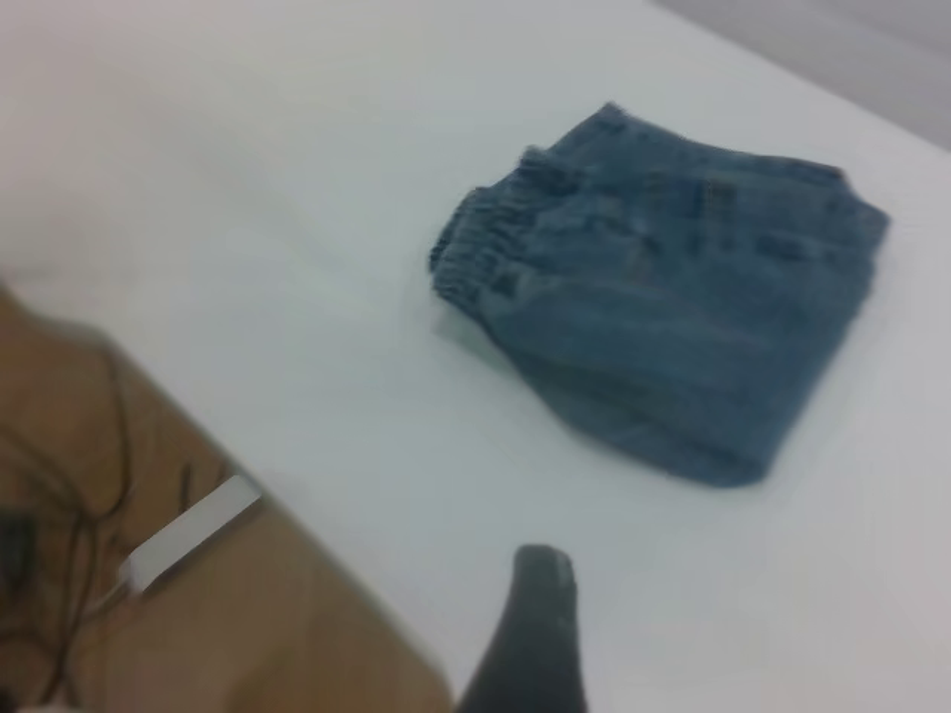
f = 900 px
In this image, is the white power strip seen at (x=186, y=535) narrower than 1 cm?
nope
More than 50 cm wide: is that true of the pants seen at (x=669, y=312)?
nope
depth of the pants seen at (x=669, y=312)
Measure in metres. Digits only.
0.594
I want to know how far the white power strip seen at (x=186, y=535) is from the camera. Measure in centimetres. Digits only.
52.6
